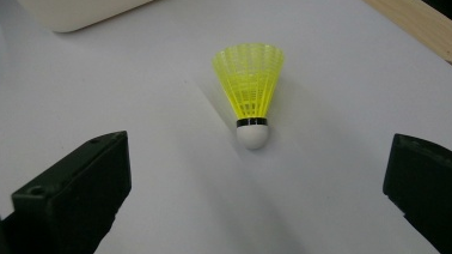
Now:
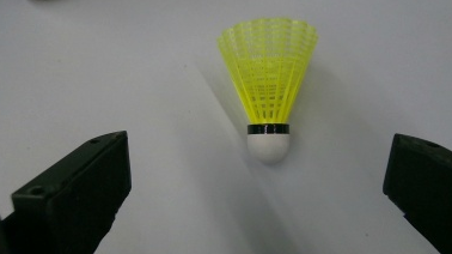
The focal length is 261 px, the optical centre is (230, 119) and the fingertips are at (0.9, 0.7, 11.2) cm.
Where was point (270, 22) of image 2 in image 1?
[250, 46]
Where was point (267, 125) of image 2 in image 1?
[250, 118]
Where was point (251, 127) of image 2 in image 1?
[239, 122]
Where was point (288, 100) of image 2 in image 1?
[265, 100]
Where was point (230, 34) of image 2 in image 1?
[221, 55]
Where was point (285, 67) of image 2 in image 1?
[261, 77]
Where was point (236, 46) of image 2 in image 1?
[226, 63]
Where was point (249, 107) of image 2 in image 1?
[237, 107]
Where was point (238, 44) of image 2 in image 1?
[228, 62]
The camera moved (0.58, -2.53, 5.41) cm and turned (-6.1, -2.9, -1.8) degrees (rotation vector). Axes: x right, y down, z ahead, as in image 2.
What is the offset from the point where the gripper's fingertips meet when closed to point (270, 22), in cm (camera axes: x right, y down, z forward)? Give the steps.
In image 1: (250, 46)
Lens distortion: small
With the camera's turn undone = (250, 46) rotated by (6.1, 2.9, 1.8) degrees = (267, 15)
Parallax in y = 15 - 22 = -7 px, too small to triangulate
Depth by eye: about 14.4 cm
Right of the camera = (x - centre x) * depth / focal length = (270 - 230) * 14.4 / 261 = 2.2 cm
Down from the camera = (y - centre y) * depth / focal length = (22 - 119) * 14.4 / 261 = -5.4 cm
Offset = (right, down, depth) - fingertips = (2.2, -5.4, 14.4) - (0.9, 0.7, 11.2) = (1.3, -6.1, 3.2) cm
Between the fingers? no
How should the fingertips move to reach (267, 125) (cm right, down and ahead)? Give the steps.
In image 1: (250, 118)
Lens distortion: small
With the camera's turn undone = (250, 118) rotated by (6.1, 2.9, 1.8) degrees = (264, 91)
Parallax in y = 91 - 125 = -34 px
Pixels from centre = 91 - 119 = -28 px
Depth = (focal length * move down - pixels from centre * move ahead) / parallax = (261 * (-2.53) - (-28) * 5.41) / (-34) = (-660.33 - (-151.48)) / (-34) = -508.85 / (-34) = 15.0 cm
Right of the camera = (x - centre x) * depth / focal length = (267 - 230) * 15.0 / 261 = 2.1 cm
Down from the camera = (y - centre y) * depth / focal length = (125 - 119) * 15.0 / 261 = 0.3 cm
Offset = (right, down, depth) - fingertips = (2.1, 0.3, 15.0) - (0.9, 0.7, 11.2) = (1.2, -0.4, 3.8) cm
Between the fingers? no
